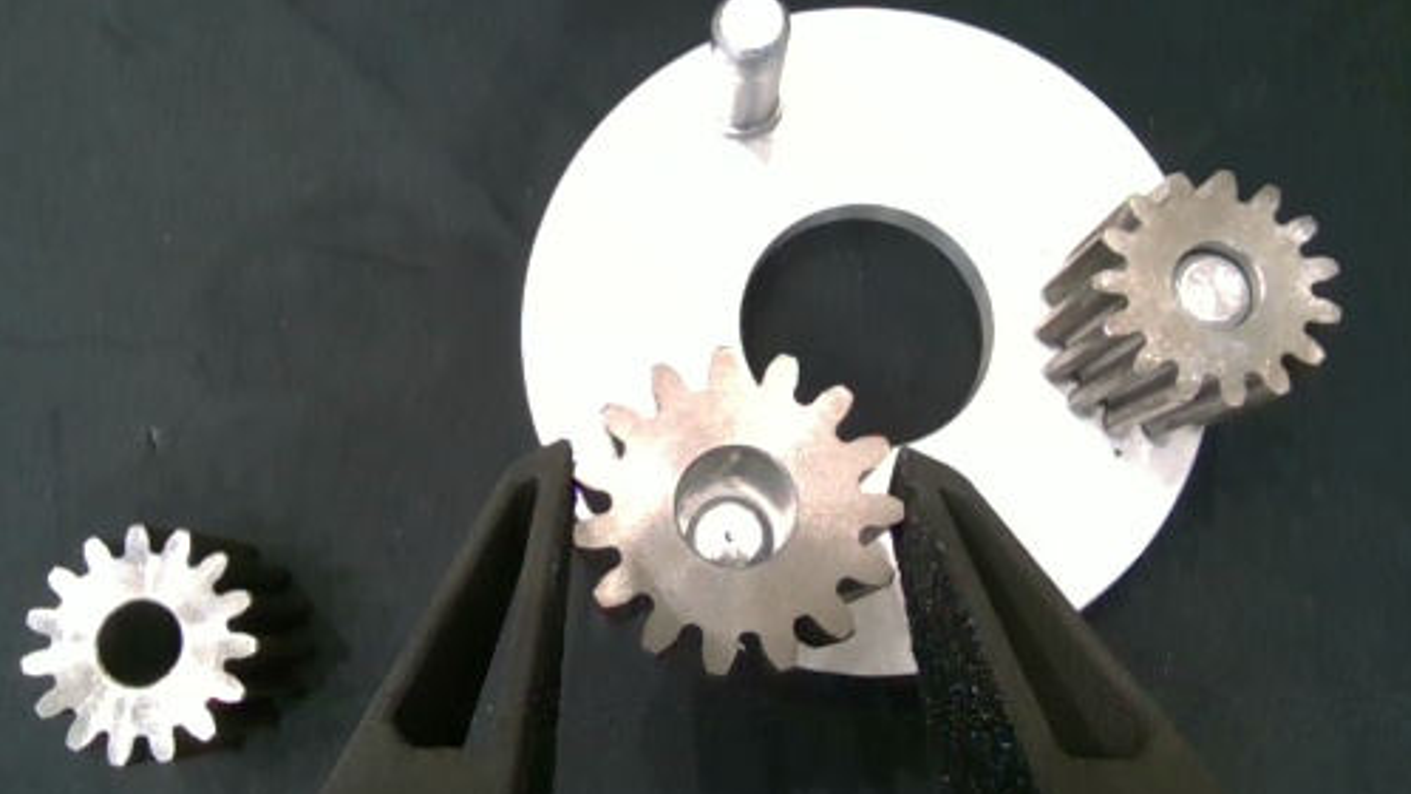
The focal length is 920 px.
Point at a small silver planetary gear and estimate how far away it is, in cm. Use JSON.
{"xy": [140, 647], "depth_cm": 16.8}
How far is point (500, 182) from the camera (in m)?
0.198
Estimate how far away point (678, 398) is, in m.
0.117
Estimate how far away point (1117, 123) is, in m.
0.191
